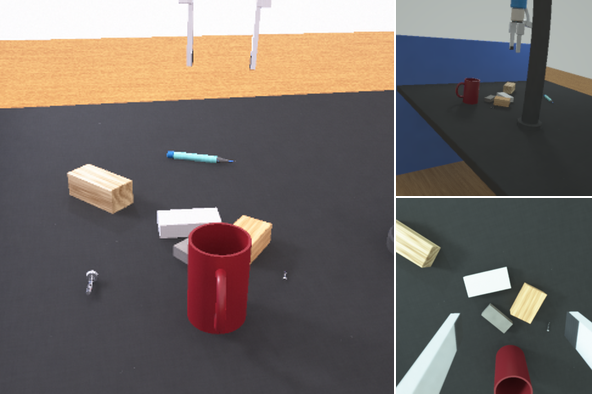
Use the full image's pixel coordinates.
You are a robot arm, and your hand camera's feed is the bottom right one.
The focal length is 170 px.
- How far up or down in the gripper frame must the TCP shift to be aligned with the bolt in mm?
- Down 114 mm.
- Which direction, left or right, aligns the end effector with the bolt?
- Right.
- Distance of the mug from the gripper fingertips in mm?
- 215 mm.
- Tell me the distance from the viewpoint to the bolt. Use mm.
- 362 mm.
